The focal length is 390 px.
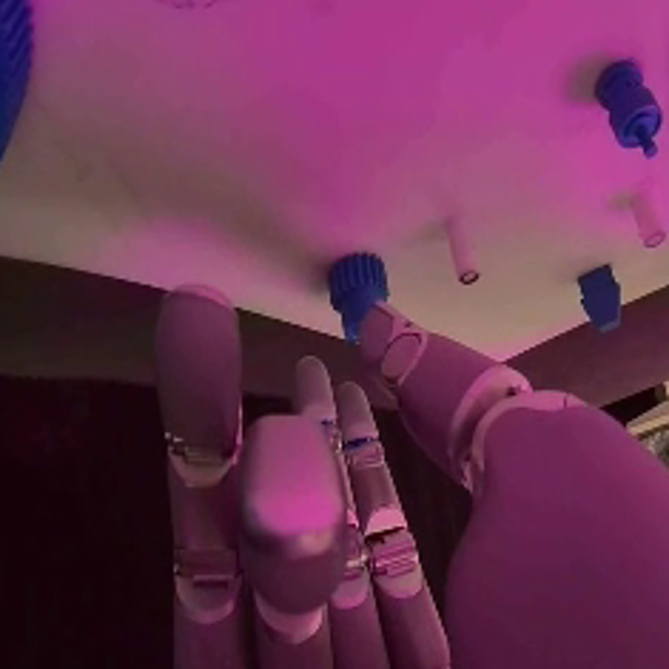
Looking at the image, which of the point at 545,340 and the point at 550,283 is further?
the point at 545,340

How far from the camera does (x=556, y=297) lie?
0.613ft

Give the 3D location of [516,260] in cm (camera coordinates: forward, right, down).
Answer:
(15.6, 7.6, -2.9)

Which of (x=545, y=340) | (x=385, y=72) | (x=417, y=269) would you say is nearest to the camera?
(x=385, y=72)

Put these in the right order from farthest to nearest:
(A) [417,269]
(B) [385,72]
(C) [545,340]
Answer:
1. (C) [545,340]
2. (A) [417,269]
3. (B) [385,72]

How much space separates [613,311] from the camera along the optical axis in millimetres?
153

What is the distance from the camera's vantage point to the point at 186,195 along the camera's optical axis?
10.6 cm

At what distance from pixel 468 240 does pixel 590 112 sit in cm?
5.3

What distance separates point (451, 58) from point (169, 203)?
0.076m

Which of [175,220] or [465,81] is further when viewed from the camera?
[175,220]

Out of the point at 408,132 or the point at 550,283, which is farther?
the point at 550,283

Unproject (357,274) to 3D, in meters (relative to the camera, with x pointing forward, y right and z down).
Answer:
(0.139, 0.008, -0.017)

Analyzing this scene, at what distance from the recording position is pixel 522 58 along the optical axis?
0.081 metres

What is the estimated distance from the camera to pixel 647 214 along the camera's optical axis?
11.5cm

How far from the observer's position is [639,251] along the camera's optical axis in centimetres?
14.9

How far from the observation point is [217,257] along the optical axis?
12.9 cm

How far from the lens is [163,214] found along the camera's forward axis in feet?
0.357

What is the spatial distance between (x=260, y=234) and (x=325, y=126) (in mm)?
38

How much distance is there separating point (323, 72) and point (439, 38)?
26mm

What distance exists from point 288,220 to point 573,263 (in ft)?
0.420

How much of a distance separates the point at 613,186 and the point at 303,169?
10.7 cm

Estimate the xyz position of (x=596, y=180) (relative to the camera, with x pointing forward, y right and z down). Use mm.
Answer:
(114, 87, -50)

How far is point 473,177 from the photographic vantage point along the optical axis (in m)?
0.115
